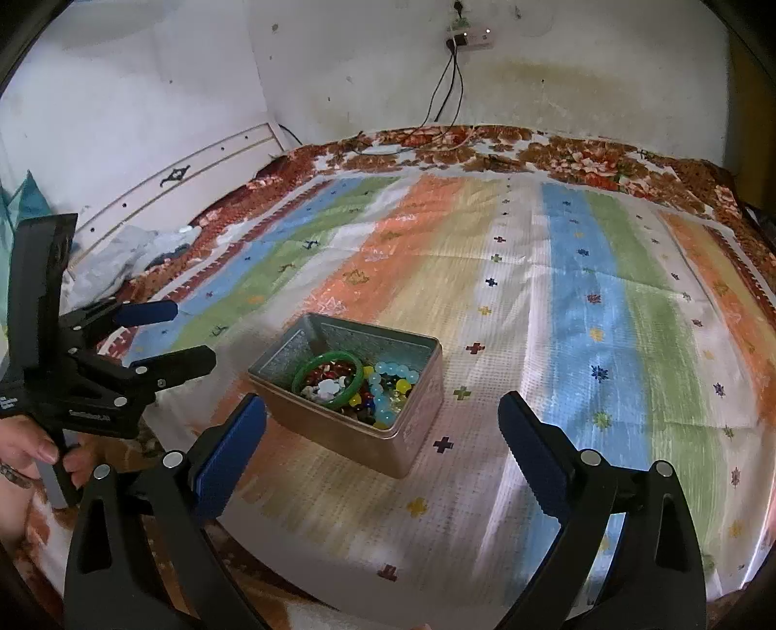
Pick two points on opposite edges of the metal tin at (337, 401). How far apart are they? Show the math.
True size: about 11.1 cm
Edge pixels: (318, 443), (373, 325)
Apparent size = sqrt((373 - 318)^2 + (443 - 325)^2) = 130 px
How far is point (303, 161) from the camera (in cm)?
105.8
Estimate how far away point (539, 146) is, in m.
0.762
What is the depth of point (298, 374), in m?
0.285
